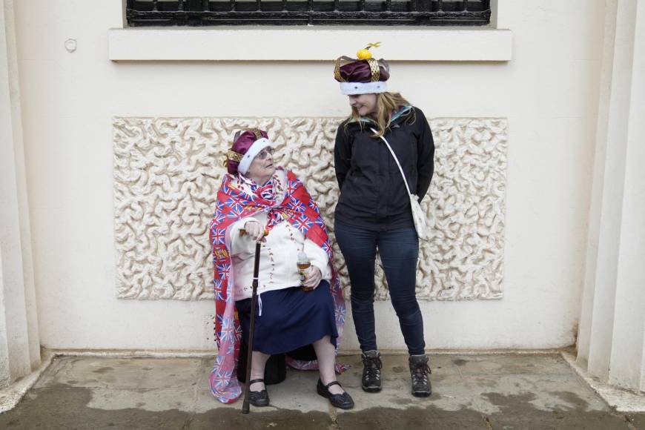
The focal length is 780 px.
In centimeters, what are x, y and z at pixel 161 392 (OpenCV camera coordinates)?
(-83, 92, 405)

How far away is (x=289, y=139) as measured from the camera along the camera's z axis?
4266 millimetres

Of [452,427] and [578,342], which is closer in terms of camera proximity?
[452,427]

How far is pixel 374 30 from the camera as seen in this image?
4172mm

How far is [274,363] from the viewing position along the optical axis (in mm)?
4109

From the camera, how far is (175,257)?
438 centimetres

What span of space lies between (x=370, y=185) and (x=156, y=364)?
1.63 meters

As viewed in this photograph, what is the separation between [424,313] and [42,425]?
2102mm

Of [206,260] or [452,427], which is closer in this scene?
[452,427]

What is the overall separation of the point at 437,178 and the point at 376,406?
1.29 metres

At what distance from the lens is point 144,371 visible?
4.30 m

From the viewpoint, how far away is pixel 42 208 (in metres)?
4.30

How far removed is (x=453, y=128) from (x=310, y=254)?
1092mm

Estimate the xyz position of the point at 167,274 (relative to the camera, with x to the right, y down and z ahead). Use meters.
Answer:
(-0.87, 0.33, 4.39)

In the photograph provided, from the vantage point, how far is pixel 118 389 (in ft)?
13.4

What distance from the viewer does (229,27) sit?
4.22 meters

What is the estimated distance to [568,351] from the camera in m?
4.50

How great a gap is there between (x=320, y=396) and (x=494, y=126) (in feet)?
5.64

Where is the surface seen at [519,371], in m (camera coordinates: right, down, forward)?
(1.08, 0.86, 4.29)

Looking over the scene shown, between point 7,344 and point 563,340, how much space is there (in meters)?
3.04
